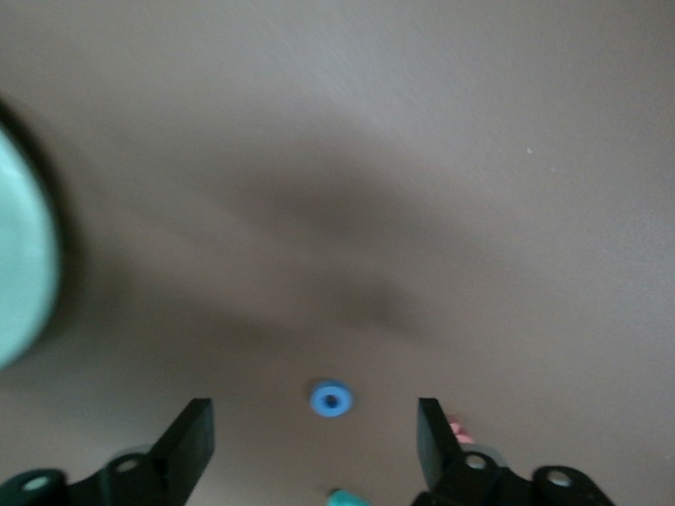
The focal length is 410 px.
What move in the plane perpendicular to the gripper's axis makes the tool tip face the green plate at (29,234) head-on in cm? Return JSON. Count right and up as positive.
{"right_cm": -16.7, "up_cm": 6.9}

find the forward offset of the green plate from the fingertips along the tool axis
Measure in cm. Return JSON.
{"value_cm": 7.2}

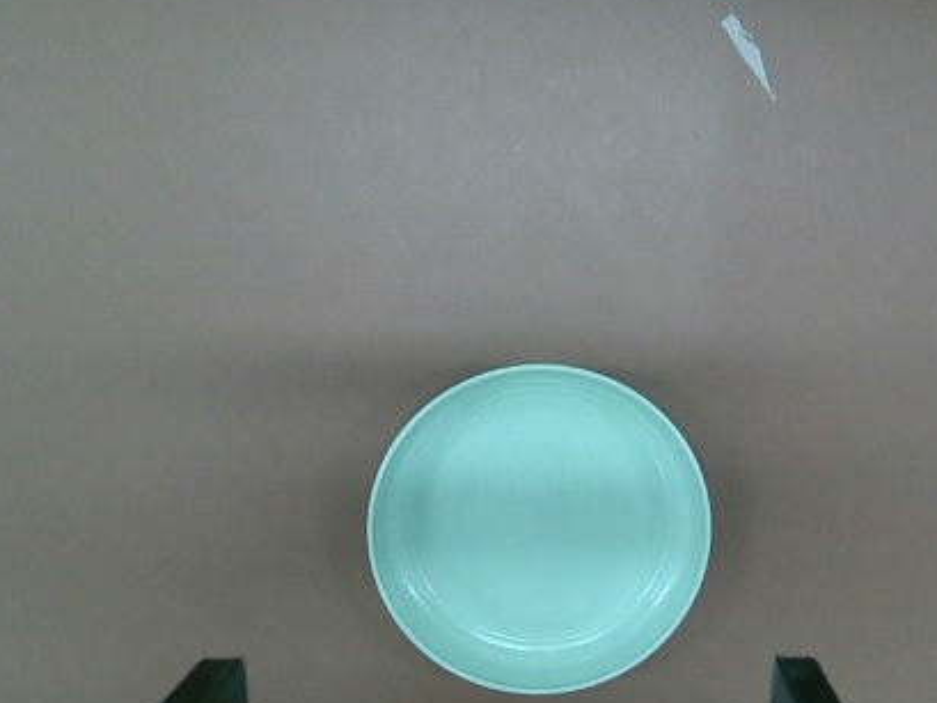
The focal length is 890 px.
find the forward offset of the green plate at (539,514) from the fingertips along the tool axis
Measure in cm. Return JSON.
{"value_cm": 36.7}

